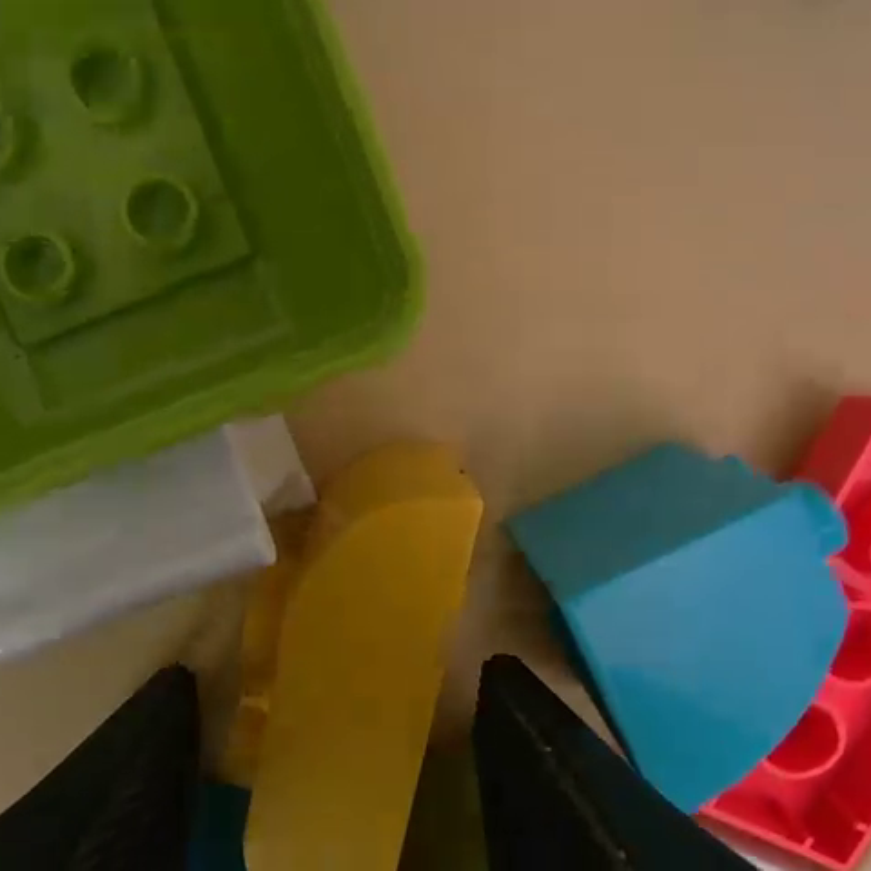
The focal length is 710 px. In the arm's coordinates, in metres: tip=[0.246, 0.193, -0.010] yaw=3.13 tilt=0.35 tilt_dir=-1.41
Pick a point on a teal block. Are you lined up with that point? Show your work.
Teal block: at (694, 608)
Spot straight below the gripper: (340, 699)
Error right in the image ≈ 0.041 m
Error up in the image ≈ 0.016 m
Image right, in the arm's axes = (cos(yaw), sin(yaw)) = (cos(3.13), sin(3.13)) = (-1.000, 0.012)
Image up, in the arm's axes = (-sin(yaw), cos(yaw)) = (-0.012, -1.000)
Move = error right · image right + error up · image up = 0.041 · (-1.000, 0.012) + 0.016 · (-0.012, -1.000) = (-0.041, -0.016) m
Target = tip + move = (0.246, 0.193) + (-0.041, -0.016) = (0.205, 0.177) m
Distance to move = √((-0.041)² + (-0.016)²) = 0.044 m
Lined up (within 0.02 m)? 0.044 ≥ 0.02, so no
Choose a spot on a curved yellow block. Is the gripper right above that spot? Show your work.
Curved yellow block: at (367, 636)
Spot straight below the gripper: (340, 699)
Error right in the image ≈ 0.004 m
Error up in the image ≈ 0.013 m
Image right, in the arm's axes = (cos(yaw), sin(yaw)) = (cos(3.13), sin(3.13)) = (-1.000, 0.012)
Image up, in the arm's axes = (-sin(yaw), cos(yaw)) = (-0.012, -1.000)
Move = error right · image right + error up · image up = 0.004 · (-1.000, 0.012) + 0.013 · (-0.012, -1.000) = (-0.004, -0.013) m
Target = tip + move = (0.246, 0.193) + (-0.004, -0.013) = (0.242, 0.180) m
Distance to move = √((-0.004)² + (-0.013)²) = 0.014 m
Lined up (within 0.02 m)? 0.014 < 0.02, so yes
